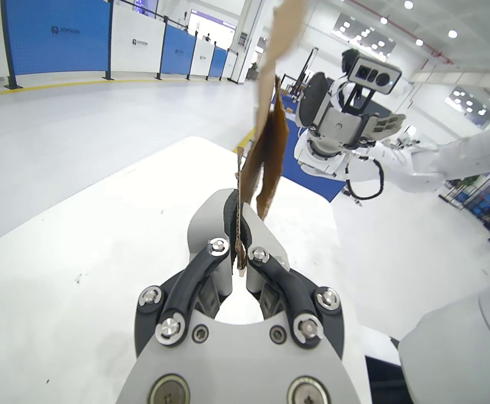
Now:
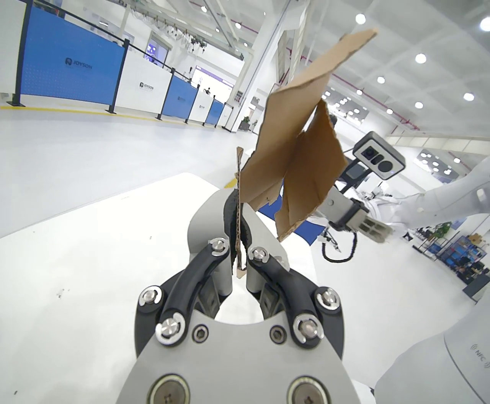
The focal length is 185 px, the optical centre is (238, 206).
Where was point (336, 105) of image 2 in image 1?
[357, 38]
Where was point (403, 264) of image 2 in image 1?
[427, 214]
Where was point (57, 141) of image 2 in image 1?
[61, 119]
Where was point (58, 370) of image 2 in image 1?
[84, 354]
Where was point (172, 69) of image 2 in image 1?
[165, 18]
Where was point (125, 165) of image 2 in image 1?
[132, 135]
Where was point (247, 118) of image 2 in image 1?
[255, 65]
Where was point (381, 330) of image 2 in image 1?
[400, 280]
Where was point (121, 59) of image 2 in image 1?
[108, 16]
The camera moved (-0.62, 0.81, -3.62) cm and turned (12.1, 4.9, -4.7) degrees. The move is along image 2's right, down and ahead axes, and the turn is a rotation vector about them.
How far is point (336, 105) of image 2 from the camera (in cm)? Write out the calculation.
In image 1: (357, 38)
Lens distortion: too large to triangulate
Estimated depth ≈ 637.3 cm
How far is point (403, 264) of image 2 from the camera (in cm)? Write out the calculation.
In image 1: (427, 214)
Lens distortion: too large to triangulate
Estimated depth ≈ 381.5 cm
